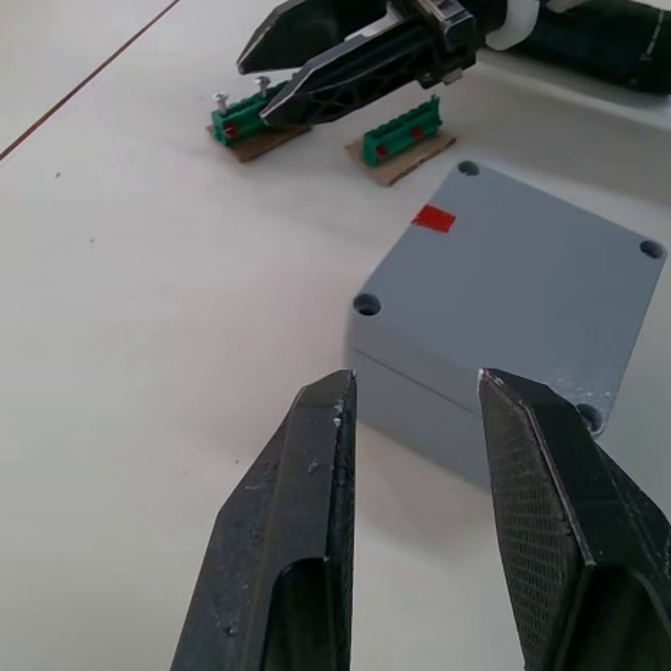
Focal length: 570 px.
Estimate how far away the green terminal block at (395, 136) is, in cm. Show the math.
Physical size ≈ 4.1 cm
Opposite edges: (362, 155), (438, 113)
Size in pixels = √((438 − 362)² + (155 − 113)²) = 87 px
Depth = focal length × physical size ÷ size in pixels = 570 × 4.1 ÷ 87 = 26.9 cm
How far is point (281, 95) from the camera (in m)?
0.218
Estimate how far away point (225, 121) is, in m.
0.251
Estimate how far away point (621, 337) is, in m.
0.155
